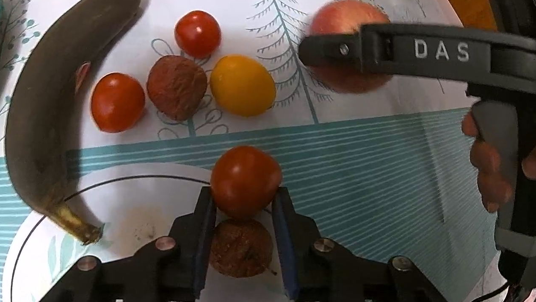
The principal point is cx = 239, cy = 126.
With axes x right, y down, z forward, give the vector in cm that goes from the camera to the red apple. -> (6.3, -6.7, 13.4)
